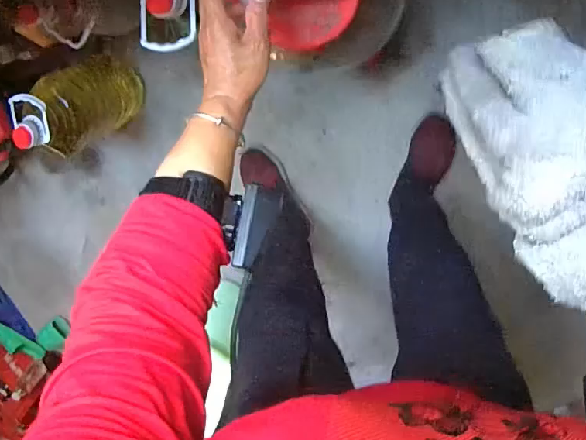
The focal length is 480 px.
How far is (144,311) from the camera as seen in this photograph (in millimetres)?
288

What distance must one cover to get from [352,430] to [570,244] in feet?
0.745

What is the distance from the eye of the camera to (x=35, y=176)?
1.114 m

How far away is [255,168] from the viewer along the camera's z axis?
3.324 feet

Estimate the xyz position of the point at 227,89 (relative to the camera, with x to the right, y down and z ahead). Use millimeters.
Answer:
(-55, -109, 386)

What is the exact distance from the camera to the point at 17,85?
0.835 meters

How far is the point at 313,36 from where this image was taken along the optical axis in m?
0.491

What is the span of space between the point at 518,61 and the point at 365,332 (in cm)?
89.6

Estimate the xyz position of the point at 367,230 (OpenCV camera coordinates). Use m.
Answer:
(0.163, 0.023, 1.044)

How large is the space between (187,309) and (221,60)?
206mm

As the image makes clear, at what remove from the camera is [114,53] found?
2.957 ft

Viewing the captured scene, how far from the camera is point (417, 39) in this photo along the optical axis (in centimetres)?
84.0

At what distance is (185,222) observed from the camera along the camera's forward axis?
0.335 m

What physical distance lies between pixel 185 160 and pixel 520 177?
0.835 ft

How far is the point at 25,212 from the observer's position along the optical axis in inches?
46.65

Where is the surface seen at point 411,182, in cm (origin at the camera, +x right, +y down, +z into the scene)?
(23.3, -7.4, 91.7)
